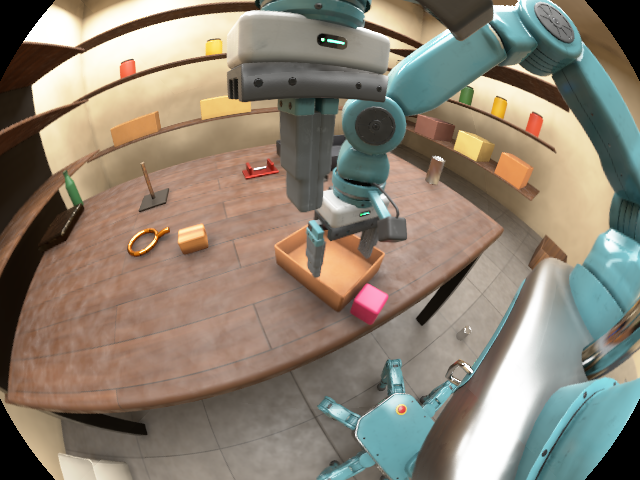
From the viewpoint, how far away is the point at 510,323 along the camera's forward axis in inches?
6.56

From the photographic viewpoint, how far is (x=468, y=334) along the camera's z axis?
1010 millimetres

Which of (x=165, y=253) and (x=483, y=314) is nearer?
(x=165, y=253)

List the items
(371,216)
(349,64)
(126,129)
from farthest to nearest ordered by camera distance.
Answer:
(126,129), (371,216), (349,64)

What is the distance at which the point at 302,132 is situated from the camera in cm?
11.9

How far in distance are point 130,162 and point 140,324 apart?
3.12m

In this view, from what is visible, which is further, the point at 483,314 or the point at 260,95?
the point at 483,314

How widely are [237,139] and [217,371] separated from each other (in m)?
3.14

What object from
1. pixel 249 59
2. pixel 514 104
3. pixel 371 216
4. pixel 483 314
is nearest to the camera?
pixel 249 59

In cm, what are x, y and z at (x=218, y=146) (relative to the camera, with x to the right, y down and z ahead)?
(-145.5, -134.1, 265.2)

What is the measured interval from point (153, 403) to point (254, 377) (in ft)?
0.66

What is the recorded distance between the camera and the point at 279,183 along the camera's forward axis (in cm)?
74.8

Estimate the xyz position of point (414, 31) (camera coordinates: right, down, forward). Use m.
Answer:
(1.825, -4.026, 2.458)

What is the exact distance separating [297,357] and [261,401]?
2.636 ft

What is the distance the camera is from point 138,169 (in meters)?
2.17

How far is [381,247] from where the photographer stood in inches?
20.85

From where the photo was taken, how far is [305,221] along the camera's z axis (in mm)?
588

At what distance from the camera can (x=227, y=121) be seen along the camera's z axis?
248.5 cm

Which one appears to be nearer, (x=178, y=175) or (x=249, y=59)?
(x=249, y=59)

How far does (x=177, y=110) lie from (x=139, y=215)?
248.3 cm

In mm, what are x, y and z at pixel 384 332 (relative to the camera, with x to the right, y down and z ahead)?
(377, 540, 1140)

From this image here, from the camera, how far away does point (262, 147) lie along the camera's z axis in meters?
1.06

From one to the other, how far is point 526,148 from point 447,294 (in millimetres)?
3120
